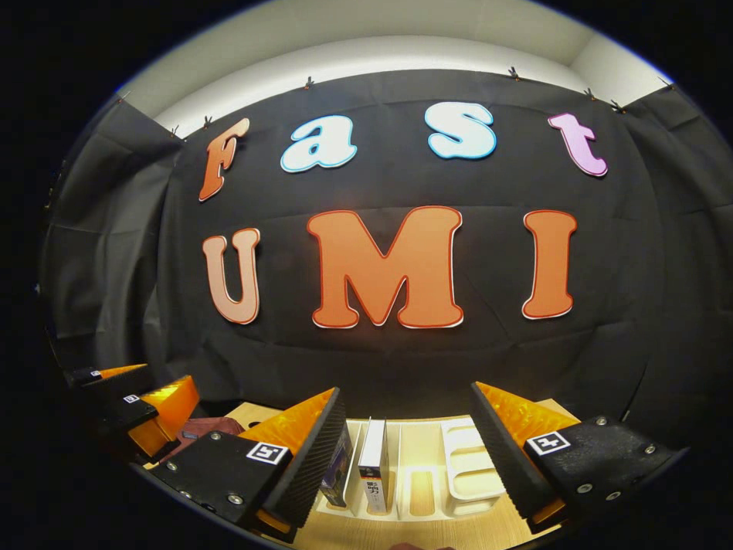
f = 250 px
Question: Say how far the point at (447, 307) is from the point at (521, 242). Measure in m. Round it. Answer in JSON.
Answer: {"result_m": 0.24}

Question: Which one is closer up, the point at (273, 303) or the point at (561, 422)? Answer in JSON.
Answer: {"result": "point at (561, 422)"}

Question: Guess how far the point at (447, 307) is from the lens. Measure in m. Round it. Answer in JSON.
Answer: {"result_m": 0.53}

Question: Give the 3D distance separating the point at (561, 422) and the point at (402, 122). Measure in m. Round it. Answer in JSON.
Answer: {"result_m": 0.72}

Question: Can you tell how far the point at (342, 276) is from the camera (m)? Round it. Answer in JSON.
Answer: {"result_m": 0.57}

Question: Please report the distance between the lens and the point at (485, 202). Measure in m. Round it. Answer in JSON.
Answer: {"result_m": 0.50}

